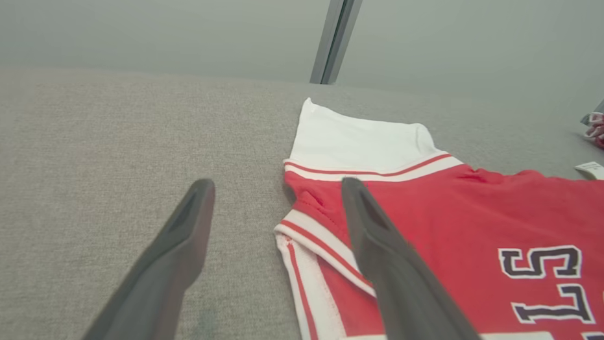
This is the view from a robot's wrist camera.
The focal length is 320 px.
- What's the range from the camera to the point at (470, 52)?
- 782 mm
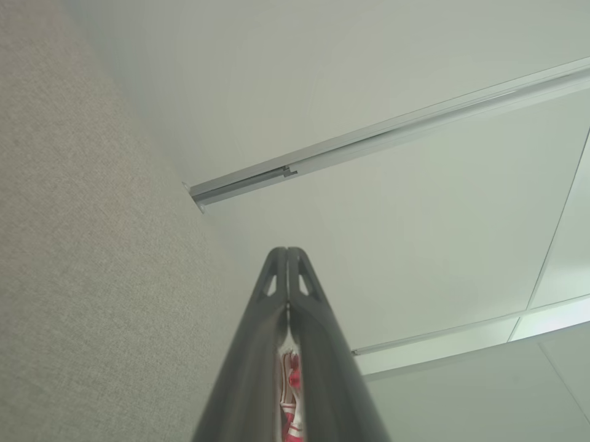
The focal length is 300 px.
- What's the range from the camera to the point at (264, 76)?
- 580 mm
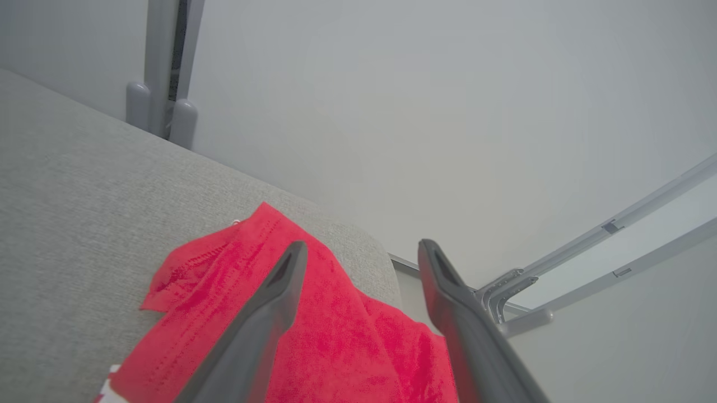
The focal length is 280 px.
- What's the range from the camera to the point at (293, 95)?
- 501 mm
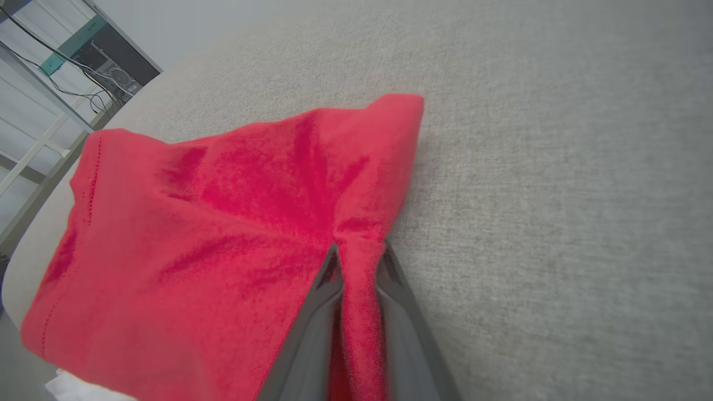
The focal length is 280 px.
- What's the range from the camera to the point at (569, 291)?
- 78 mm
